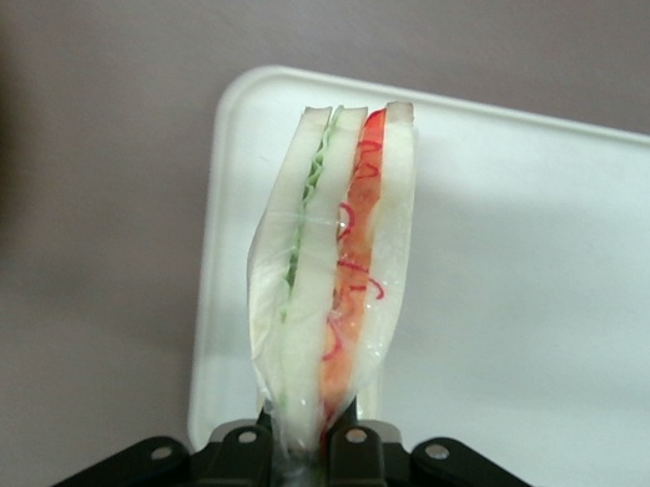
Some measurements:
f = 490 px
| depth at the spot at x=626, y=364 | 0.305 meters |
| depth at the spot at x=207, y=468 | 0.108 meters |
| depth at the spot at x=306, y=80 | 0.272 meters |
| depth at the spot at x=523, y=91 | 0.266 meters |
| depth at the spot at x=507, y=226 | 0.286 meters |
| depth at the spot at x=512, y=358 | 0.309 meters |
